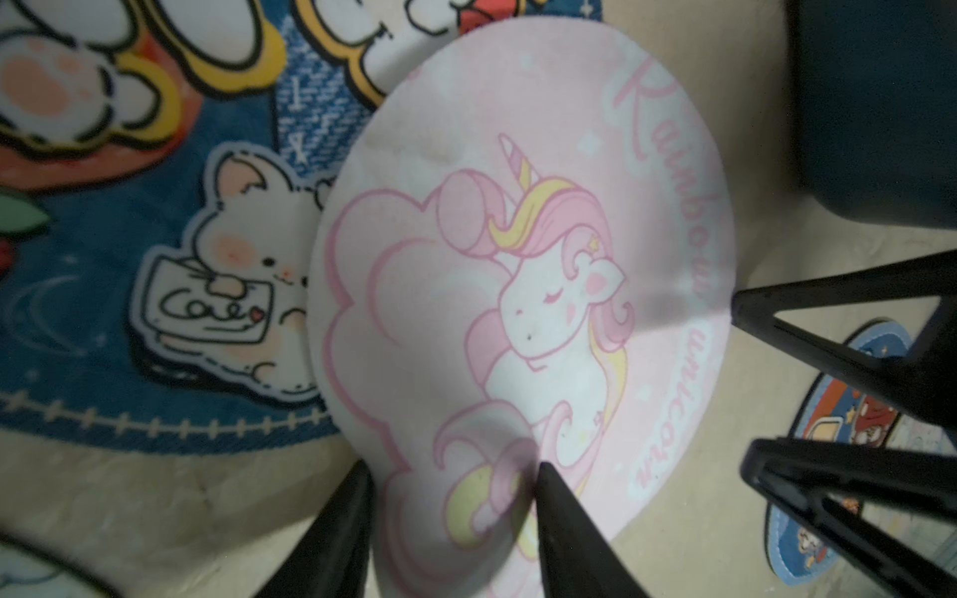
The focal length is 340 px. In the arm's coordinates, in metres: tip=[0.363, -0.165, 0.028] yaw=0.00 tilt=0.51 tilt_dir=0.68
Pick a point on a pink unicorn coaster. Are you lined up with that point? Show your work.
Pink unicorn coaster: at (517, 258)
Going straight down, the gripper lands at: (468, 481)
Error right in the image ≈ 0.016 m
Error up in the image ≈ 0.059 m
Image right, in the arm's axes = (cos(yaw), sin(yaw)) = (cos(0.00), sin(0.00)) = (1.000, 0.000)
Image up, in the arm's axes = (-sin(yaw), cos(yaw)) = (0.000, 1.000)
Move = error right × image right + error up × image up = 0.016 × (1.000, 0.000) + 0.059 × (0.000, 1.000) = (0.016, 0.059) m
Target = tip + move = (0.363, -0.165) + (0.016, 0.059) = (0.379, -0.106) m
Distance to move = √(0.016² + 0.059²) = 0.061 m
Lined up (within 0.02 m)? 0.061 ≥ 0.02, so no
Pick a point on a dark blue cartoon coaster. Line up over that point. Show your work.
Dark blue cartoon coaster: at (102, 322)
Going straight down, the gripper lands at: (468, 481)
Error right in the image ≈ -0.074 m
Error up in the image ≈ 0.049 m
Image right, in the arm's axes = (cos(yaw), sin(yaw)) = (cos(0.00), sin(0.00)) = (1.000, 0.000)
Image up, in the arm's axes = (-sin(yaw), cos(yaw)) = (0.000, 1.000)
Move = error right × image right + error up × image up = -0.074 × (1.000, 0.000) + 0.049 × (0.000, 1.000) = (-0.074, 0.049) m
Target = tip + move = (0.363, -0.165) + (-0.074, 0.049) = (0.289, -0.116) m
Distance to move = √((-0.074)² + 0.049²) = 0.089 m
Lined up to begin with (within 0.02 m)? 0.089 ≥ 0.02, so no
